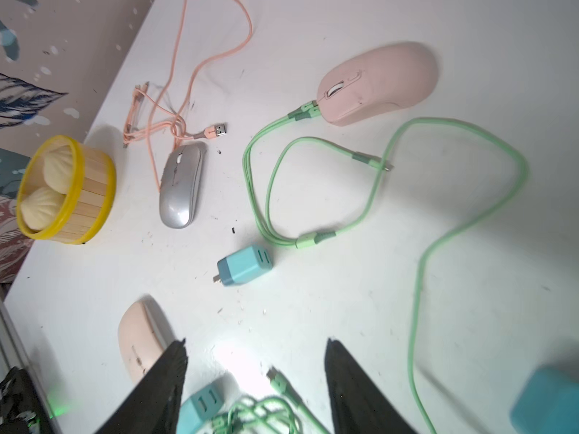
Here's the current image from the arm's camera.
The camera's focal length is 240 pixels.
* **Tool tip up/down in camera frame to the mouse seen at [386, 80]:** Up.
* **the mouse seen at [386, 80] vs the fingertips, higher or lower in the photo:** Higher.
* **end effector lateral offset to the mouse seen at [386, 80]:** Right by 0.119 meters.
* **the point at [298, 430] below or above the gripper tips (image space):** Below.
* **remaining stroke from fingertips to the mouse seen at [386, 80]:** 0.192 meters.
